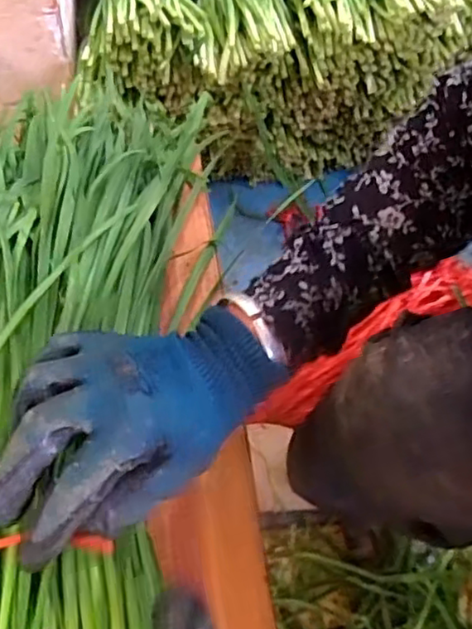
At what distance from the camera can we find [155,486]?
13.44 inches

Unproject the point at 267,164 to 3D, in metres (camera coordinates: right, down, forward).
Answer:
(0.044, -0.209, 0.834)

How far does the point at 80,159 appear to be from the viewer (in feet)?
1.635

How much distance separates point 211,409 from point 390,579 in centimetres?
44.1

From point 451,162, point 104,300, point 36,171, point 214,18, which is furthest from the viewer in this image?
point 214,18

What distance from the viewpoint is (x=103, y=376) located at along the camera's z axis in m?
0.335

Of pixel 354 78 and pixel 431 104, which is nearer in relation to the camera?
pixel 431 104

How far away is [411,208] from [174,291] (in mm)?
210

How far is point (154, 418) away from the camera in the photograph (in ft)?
1.066

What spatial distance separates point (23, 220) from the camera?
1.523 feet

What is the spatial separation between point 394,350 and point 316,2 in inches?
17.81

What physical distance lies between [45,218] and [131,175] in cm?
8.2

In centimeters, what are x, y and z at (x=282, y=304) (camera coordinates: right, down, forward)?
(2.7, -0.8, 36.7)

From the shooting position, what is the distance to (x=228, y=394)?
1.152 feet

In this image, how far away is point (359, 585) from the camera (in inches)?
27.62

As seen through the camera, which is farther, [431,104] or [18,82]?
[18,82]

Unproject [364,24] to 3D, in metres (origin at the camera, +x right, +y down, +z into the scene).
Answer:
(0.142, -0.319, 0.645)

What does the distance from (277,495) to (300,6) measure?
528mm

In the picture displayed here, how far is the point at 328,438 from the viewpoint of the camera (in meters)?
0.642

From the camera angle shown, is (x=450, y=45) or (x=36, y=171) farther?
(x=450, y=45)

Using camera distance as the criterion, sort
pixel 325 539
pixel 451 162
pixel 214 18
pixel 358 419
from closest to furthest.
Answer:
pixel 358 419, pixel 451 162, pixel 214 18, pixel 325 539

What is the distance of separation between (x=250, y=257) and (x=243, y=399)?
1.704 ft

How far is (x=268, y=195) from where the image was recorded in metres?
0.916
